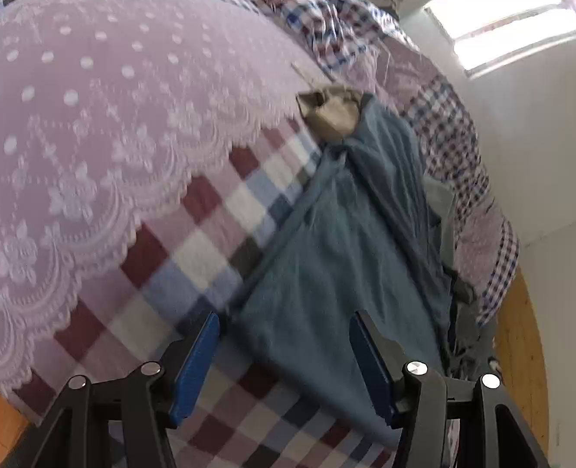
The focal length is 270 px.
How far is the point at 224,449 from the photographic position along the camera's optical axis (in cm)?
11.7

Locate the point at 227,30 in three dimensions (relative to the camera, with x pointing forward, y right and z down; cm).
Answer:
(22.7, -6.4, -22.6)

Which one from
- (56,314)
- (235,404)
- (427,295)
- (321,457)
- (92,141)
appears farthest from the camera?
(427,295)

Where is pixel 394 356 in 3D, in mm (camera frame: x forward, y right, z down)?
(79, 36, 41)

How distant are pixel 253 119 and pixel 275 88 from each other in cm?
7.5

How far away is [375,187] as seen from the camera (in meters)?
0.306

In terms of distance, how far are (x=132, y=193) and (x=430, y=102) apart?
93.5cm

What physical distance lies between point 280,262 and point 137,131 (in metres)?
0.114

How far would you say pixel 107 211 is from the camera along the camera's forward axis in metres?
0.103

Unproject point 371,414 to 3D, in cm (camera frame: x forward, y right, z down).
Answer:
(18.1, 7.2, 15.1)

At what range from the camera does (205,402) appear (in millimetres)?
117

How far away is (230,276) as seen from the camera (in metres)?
0.143

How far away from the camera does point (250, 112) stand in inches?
7.64

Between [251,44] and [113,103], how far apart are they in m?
0.250

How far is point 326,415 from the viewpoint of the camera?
0.537 ft

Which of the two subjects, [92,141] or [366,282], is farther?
[366,282]

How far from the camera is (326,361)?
171 mm

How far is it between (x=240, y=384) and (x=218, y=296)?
2.08 inches

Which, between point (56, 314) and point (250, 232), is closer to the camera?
point (56, 314)

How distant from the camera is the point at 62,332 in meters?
0.081

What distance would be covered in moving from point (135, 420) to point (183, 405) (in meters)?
0.017

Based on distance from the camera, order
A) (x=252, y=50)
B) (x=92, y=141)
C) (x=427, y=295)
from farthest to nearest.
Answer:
(x=427, y=295)
(x=252, y=50)
(x=92, y=141)
